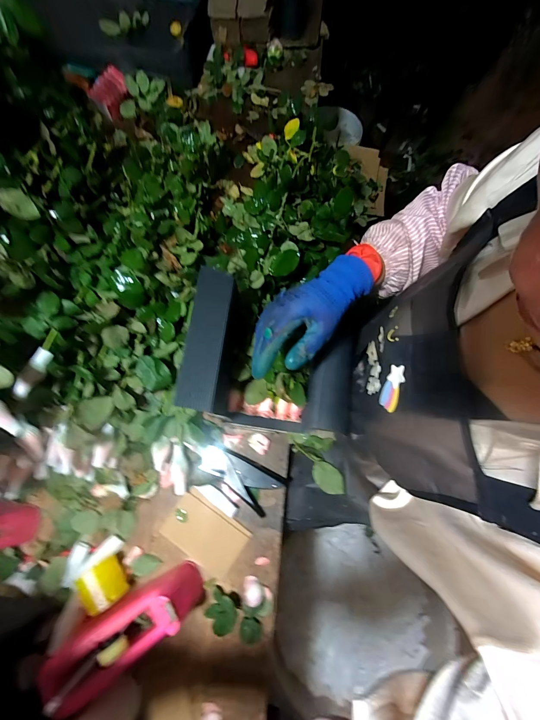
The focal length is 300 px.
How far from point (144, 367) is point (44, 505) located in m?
0.31

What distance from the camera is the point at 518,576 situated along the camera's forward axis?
6.84 inches

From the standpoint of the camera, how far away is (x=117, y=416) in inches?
20.42

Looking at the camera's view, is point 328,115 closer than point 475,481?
No

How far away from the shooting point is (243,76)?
2.755 feet

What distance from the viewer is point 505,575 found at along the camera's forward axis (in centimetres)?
18.1

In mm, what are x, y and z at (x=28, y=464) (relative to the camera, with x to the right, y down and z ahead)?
(-401, 175, 503)

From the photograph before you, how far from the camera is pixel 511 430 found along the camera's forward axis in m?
0.20

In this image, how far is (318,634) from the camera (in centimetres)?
86.4

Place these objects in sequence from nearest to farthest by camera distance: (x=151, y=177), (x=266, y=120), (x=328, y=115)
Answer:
(x=151, y=177) < (x=266, y=120) < (x=328, y=115)

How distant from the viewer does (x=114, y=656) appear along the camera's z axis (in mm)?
404

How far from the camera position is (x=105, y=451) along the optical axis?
521 mm

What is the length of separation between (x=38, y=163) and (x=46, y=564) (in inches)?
26.45

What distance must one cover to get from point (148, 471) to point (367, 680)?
2.922ft

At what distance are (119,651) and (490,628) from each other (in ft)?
1.53

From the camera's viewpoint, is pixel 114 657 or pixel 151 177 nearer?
pixel 114 657

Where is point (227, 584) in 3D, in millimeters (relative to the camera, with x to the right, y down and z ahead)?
(-70, 371, 500)

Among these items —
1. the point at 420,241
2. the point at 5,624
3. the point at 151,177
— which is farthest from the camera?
the point at 151,177

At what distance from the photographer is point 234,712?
0.45 metres

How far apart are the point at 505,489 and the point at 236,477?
0.41 metres

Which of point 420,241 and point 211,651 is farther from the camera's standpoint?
point 211,651

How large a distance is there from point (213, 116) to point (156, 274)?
0.53 meters

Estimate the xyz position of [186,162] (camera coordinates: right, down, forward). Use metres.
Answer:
(-0.174, -0.409, 0.627)
